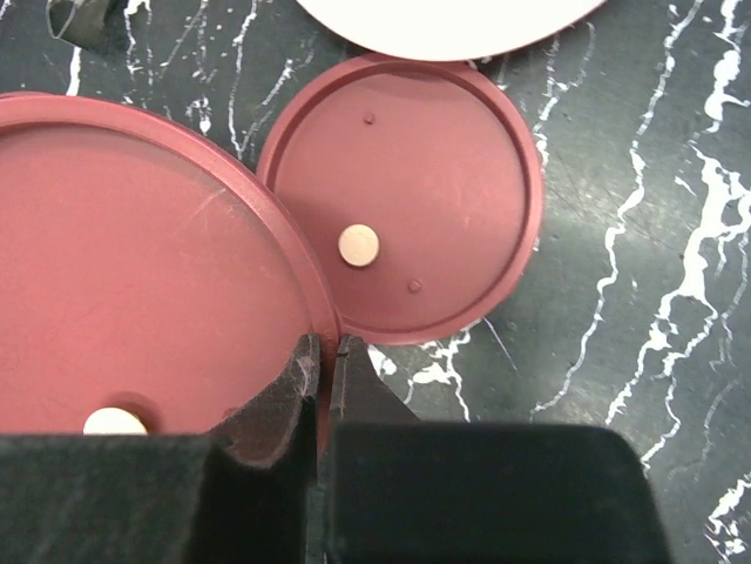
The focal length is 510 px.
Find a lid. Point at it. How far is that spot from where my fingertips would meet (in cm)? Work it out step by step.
Where the fingertips would meet: pixel (331, 347), depth ≈ 14.9 cm
Lid: pixel (400, 153), depth ≈ 25.9 cm
Ahead = object depth - fingertip depth = 25.9 - 14.9 = 11.0 cm
Right of the fingertips ≈ 2.9 cm
Down from the fingertips ≈ -8.6 cm
Distance = √(ahead² + right² + down²) = √(11.0² + 2.9² + (-8.6)²) = 14.3 cm
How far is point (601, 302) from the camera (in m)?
0.246
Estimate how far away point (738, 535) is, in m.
0.243
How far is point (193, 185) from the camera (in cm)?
13.8
